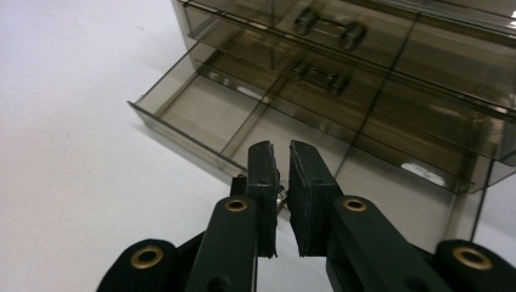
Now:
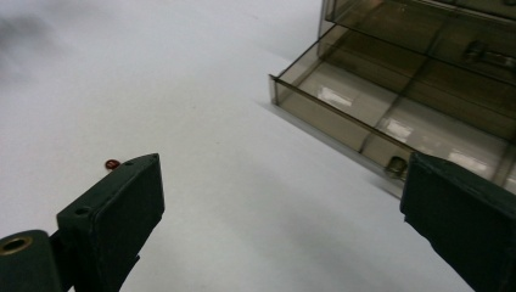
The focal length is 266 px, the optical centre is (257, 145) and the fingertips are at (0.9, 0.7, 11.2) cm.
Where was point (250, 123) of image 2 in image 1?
[122, 148]
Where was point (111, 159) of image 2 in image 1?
out of view
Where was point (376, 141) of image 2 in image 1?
[226, 164]
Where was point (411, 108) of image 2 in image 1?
[275, 118]
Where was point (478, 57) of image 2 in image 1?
[301, 77]
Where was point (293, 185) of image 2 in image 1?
[157, 209]
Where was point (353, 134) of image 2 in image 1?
[208, 156]
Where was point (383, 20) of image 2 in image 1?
[242, 38]
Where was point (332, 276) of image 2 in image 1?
out of view
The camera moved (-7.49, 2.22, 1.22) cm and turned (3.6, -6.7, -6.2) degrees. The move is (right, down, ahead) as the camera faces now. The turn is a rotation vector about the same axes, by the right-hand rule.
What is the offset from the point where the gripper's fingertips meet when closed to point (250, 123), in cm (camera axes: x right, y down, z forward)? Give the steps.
Match in image 1: (122, 148)
Lens distortion: small
Without the rotation = (122, 148) rotated by (-3.6, 6.7, 6.2) degrees = (158, 152)
Parallax in x = 158 - 250 = -92 px
Pixels from centre = 158 - 257 = -99 px
Depth = (focal length * move right - pixels from centre * move ahead) / parallax = (266 * (-7.49) - (-99) * 1.22) / (-92) = (-1992.34 - (-120.78)) / (-92) = -1871.56 / (-92) = 20.3 cm
Right of the camera = (x - centre x) * depth / focal length = (250 - 257) * 20.3 / 266 = -0.5 cm
Down from the camera = (y - centre y) * depth / focal length = (123 - 145) * 20.3 / 266 = -1.7 cm
From the fingertips = (right, down, depth) - fingertips = (-0.5, -1.7, 20.3) - (0.9, 0.7, 11.2) = (-1.4, -2.4, 9.1) cm
Is that point where the fingertips would close? no
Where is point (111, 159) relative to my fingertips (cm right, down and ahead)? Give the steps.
Match in image 1: out of view, so can't triangulate
Depth by eye ≈ 18.4 cm
Right of the camera = (x - centre x) * depth / focal length = (111 - 257) * 18.4 / 266 = -10.1 cm
Down from the camera = (y - centre y) * depth / focal length = (159 - 145) * 18.4 / 266 = 1.0 cm
From the fingertips = (right, down, depth) - fingertips = (-10.1, 1.0, 18.4) - (0.9, 0.7, 11.2) = (-11.0, 0.3, 7.2) cm
Is that point where the fingertips would close? no
